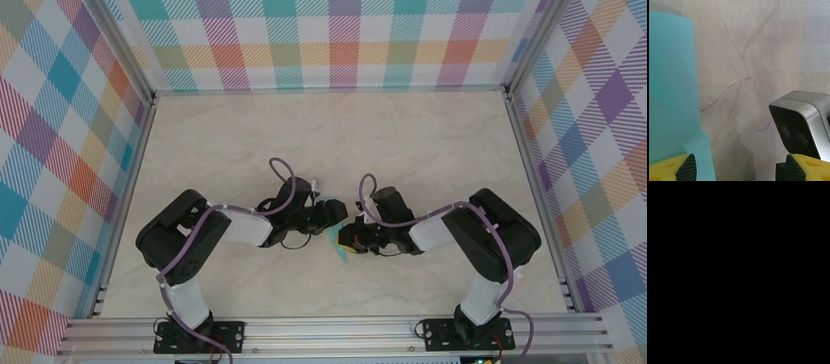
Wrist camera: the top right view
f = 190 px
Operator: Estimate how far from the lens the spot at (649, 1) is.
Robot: about 3.1 inches
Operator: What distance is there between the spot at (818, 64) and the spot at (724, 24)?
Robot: about 8.0 inches
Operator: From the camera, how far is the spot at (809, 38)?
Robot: about 9.4 inches
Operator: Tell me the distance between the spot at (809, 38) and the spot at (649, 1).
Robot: about 8.1 inches
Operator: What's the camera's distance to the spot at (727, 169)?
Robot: about 5.1 inches
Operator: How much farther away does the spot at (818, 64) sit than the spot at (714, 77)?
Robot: about 6.5 inches
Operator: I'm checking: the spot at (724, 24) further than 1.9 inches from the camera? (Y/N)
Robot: Y
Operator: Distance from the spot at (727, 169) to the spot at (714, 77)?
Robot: about 2.5 inches
